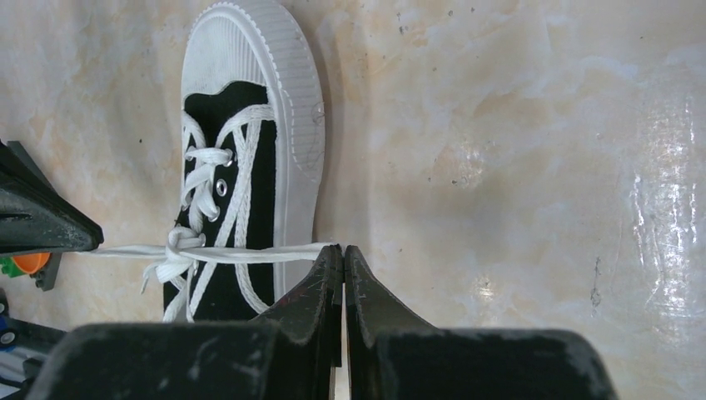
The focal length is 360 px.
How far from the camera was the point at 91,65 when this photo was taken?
32.0 cm

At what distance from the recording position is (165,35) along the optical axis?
267mm

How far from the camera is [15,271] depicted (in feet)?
1.363

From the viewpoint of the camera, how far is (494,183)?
0.173 m

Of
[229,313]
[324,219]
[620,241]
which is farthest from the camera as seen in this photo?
[324,219]

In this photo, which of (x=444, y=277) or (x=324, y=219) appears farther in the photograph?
(x=324, y=219)

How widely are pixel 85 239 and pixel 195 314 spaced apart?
0.104m

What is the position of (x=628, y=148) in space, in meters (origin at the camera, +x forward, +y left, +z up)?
(0.145, -0.113, 0.022)

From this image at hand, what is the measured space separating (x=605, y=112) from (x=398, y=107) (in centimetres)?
9.2

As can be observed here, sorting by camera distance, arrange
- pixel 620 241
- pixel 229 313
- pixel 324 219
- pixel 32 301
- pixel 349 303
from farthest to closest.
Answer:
pixel 32 301
pixel 324 219
pixel 229 313
pixel 620 241
pixel 349 303

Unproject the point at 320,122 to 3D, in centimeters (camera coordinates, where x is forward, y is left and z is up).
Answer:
(18.2, 1.6, 4.1)

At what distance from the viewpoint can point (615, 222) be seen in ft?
0.497

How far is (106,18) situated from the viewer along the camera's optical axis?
0.978 ft

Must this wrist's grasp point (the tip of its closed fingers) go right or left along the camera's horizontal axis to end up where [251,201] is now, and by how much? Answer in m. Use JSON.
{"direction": "left", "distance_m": 0.044}

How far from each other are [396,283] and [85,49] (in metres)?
0.343

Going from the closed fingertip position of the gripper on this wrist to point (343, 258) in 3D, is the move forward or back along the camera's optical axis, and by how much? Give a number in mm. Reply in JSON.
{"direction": "back", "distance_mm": 23}

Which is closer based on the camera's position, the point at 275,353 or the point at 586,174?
the point at 275,353

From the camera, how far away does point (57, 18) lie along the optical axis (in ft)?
1.100

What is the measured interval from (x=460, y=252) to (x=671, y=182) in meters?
0.090

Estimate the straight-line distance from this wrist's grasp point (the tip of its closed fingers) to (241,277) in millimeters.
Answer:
55

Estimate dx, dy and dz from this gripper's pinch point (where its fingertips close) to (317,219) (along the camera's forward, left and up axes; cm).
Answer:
(7.8, 1.9, 1.0)

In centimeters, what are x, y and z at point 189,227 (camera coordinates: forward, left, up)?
(18.3, 8.4, -1.3)

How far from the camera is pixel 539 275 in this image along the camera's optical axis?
169 millimetres

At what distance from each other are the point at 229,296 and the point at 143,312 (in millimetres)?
233

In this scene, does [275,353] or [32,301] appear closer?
[275,353]

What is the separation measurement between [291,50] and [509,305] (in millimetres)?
162

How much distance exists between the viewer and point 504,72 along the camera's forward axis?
0.163 meters
